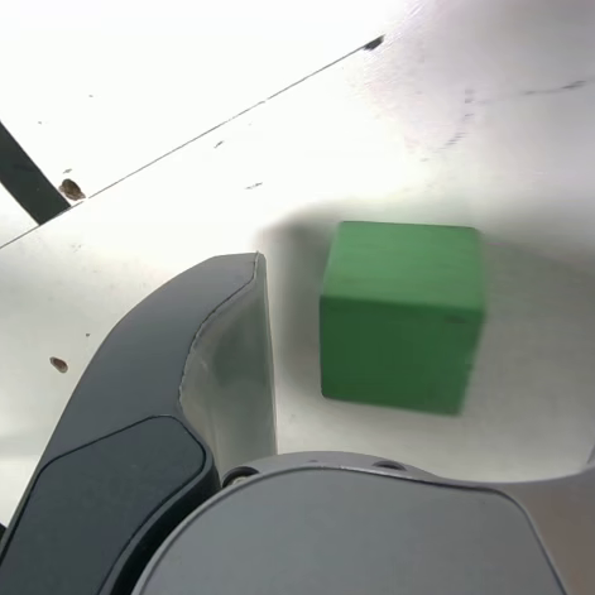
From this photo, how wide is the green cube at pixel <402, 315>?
Roughly 1.6 in.
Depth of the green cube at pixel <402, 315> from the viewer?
Roughly 4.8 in.
